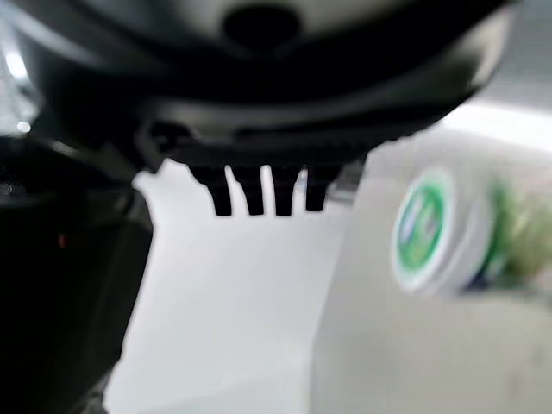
the spot at pixel (266, 159) depth (millimeters): 77
the spot at pixel (529, 360) camera range (millimeters): 163
the spot at pixel (260, 346) camera depth (millimeters): 838
the spot at pixel (537, 398) or the spot at pixel (59, 388) farther away: spot at pixel (537, 398)
